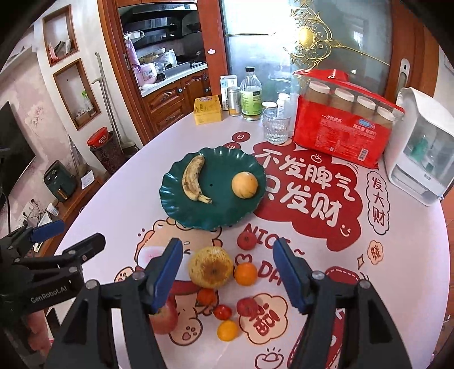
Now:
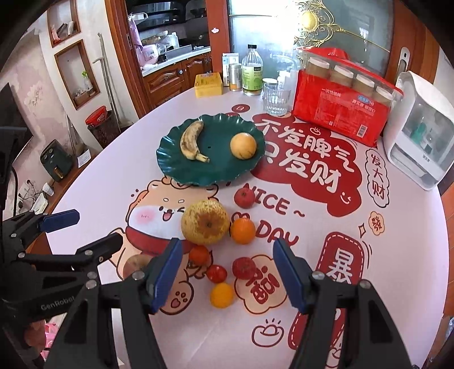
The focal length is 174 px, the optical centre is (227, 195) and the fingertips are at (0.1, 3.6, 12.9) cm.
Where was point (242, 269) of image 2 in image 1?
[246, 308]
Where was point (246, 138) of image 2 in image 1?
[247, 179]
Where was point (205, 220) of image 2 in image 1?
[210, 269]
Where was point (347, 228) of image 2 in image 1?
[345, 262]
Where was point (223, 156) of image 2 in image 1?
[225, 195]
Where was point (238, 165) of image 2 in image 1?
[240, 206]
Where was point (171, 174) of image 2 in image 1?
[175, 216]
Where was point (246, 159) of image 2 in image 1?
[248, 199]
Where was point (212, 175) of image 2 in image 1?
[215, 217]
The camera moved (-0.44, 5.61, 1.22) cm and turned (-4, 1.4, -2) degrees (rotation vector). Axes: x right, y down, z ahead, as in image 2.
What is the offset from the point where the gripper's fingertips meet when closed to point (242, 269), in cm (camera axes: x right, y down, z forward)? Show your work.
In image 1: (246, 308)
Lens distortion: too large to triangulate
Depth by eye ≈ 21.7 cm
Right of the camera ≈ 2.0 cm
Down from the camera ≈ 9.9 cm
Offset = (right, down, depth) - fingertips = (2.0, 9.9, 21.7) - (0.1, 3.6, 12.9) = (1.9, 6.3, 8.8) cm
Between the fingers? no
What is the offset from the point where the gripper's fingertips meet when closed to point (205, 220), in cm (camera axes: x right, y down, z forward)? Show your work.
In image 1: (210, 269)
Lens distortion: too large to triangulate
Depth by eye ≈ 23.1 cm
Right of the camera ≈ -3.1 cm
Down from the camera ≈ 3.4 cm
Offset = (right, down, depth) - fingertips = (-3.1, 3.4, 23.1) - (0.1, 3.6, 12.9) = (-3.2, -0.2, 10.2) cm
Between the fingers? no
